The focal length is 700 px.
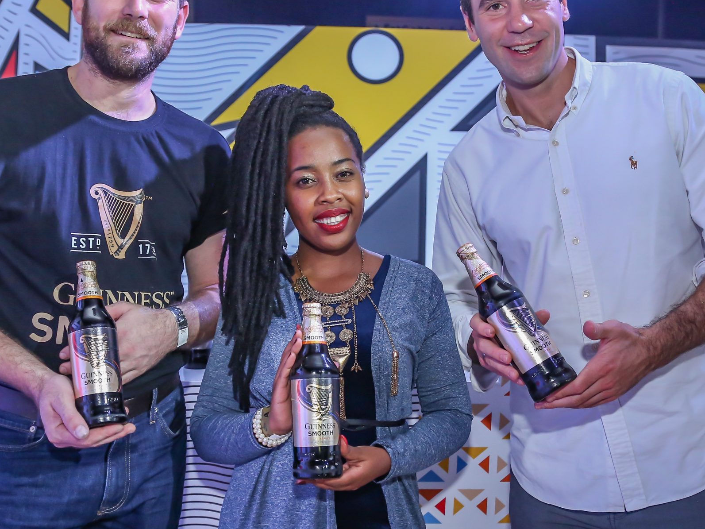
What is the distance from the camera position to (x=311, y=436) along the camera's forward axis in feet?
3.81

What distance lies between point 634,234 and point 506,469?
92 centimetres

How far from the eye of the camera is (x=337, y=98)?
512 centimetres

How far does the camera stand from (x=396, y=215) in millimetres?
5271

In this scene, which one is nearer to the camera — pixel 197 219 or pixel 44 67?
pixel 197 219

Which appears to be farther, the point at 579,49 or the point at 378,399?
the point at 579,49

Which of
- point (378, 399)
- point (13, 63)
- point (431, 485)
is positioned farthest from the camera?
point (13, 63)

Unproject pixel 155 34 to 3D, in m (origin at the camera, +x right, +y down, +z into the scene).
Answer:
(-0.42, -0.49, 1.46)

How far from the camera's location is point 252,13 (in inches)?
229

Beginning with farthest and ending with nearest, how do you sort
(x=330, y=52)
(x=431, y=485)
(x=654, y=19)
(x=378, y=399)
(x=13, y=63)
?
(x=654, y=19), (x=330, y=52), (x=13, y=63), (x=431, y=485), (x=378, y=399)

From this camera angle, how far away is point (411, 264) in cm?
149

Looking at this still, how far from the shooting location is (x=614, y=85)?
1.52 m

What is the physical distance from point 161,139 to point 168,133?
0.02 metres

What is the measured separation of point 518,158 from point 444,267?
30 centimetres

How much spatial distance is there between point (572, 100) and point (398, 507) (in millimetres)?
914

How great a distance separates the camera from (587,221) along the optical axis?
1.45m

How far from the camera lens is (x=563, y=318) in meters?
1.46

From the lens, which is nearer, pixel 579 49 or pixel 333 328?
pixel 333 328

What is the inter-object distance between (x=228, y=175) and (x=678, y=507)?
3.69 ft

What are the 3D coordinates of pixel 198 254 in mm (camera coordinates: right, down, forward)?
(-358, -23, 1607)

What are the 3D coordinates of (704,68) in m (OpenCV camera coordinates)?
(2.69, -1.50, 5.41)

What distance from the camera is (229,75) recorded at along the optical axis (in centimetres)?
507

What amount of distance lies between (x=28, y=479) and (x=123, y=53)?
0.87m
